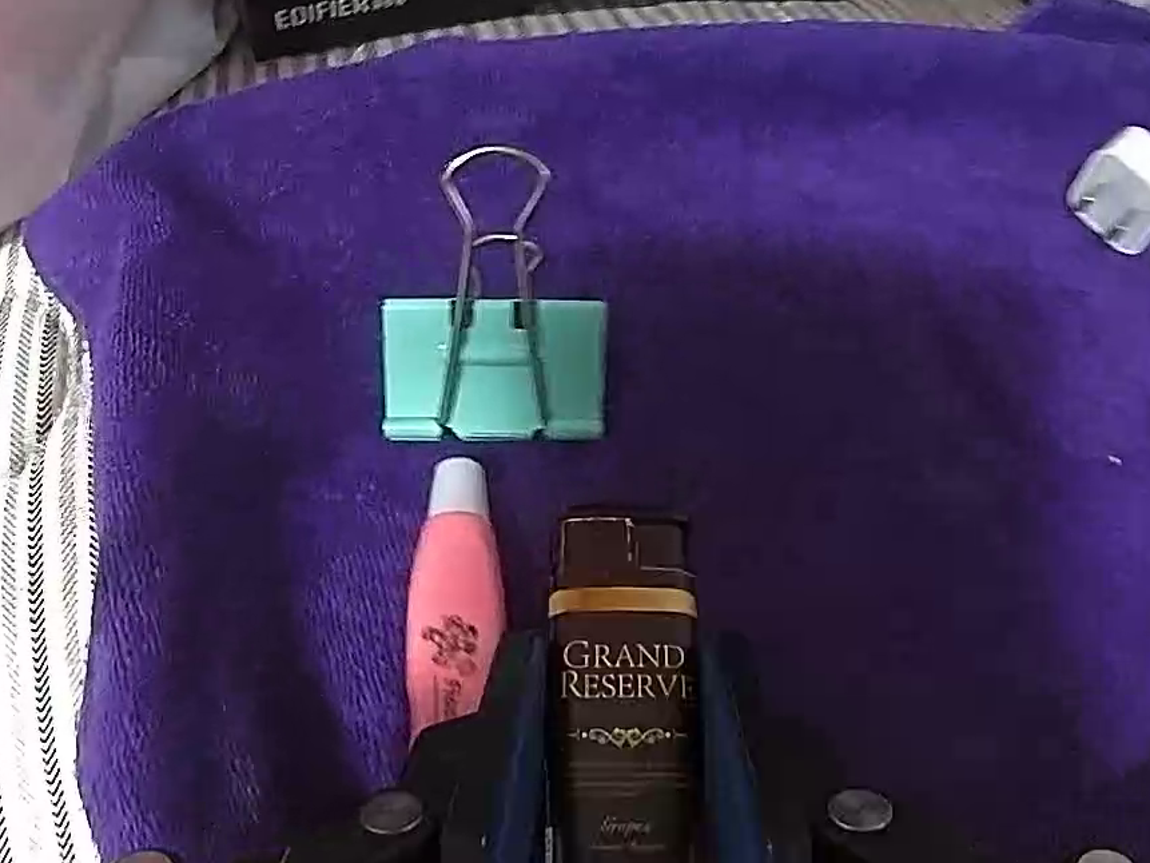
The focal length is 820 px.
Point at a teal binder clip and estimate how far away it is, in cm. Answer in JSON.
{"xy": [473, 366], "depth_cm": 14.8}
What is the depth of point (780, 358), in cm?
17.2
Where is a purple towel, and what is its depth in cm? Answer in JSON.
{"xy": [978, 486], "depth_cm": 16.3}
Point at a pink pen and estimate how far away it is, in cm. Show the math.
Pixel: (458, 601)
Edges: (408, 597), (503, 602)
Size in pixels = √((503 - 408)² + (602 - 597)²) = 95 px
True size ≈ 1.6 cm
Depth = focal length × true size / size in pixels = 820 × 1.6 / 95 = 13.8 cm
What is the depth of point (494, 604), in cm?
13.1
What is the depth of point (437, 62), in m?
0.16
